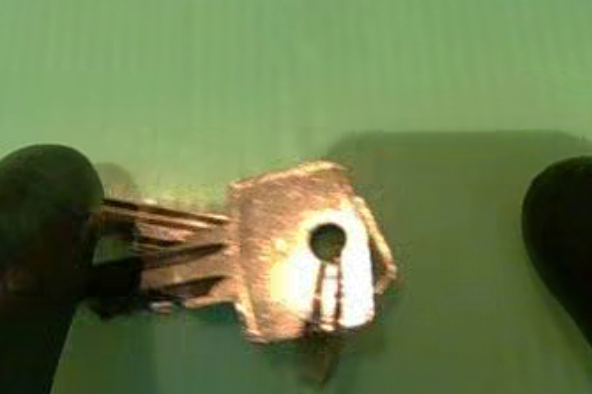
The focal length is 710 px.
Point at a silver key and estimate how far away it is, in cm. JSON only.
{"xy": [296, 253], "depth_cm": 10.0}
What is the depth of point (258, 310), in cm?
9.7
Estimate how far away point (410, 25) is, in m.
0.119
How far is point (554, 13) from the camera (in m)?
0.119
